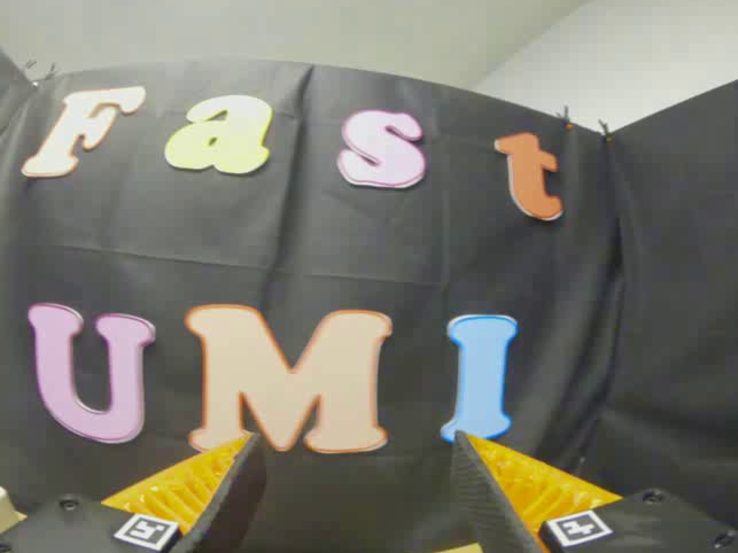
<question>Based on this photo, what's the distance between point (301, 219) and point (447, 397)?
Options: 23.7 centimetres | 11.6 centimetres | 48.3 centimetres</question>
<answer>48.3 centimetres</answer>
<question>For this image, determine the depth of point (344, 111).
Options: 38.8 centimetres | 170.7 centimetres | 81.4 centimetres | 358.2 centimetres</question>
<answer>81.4 centimetres</answer>
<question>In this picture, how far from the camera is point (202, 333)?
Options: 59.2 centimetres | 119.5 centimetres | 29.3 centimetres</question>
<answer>59.2 centimetres</answer>
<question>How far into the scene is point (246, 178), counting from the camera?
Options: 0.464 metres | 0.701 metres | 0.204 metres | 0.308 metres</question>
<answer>0.701 metres</answer>
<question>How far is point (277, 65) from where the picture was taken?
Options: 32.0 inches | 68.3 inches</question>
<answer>32.0 inches</answer>
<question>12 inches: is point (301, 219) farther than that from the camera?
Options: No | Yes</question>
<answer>Yes</answer>
